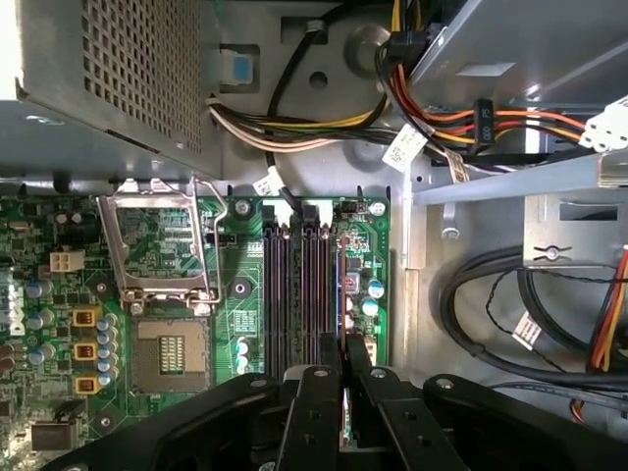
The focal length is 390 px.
The distance from the camera to the spot at pixel column 116, row 33 comes out to 96 mm.
The distance from the camera to the spot at pixel column 140, row 370 comes out to 208 mm.
The distance from the camera to the spot at pixel column 408, row 396 comes out to 103 mm.
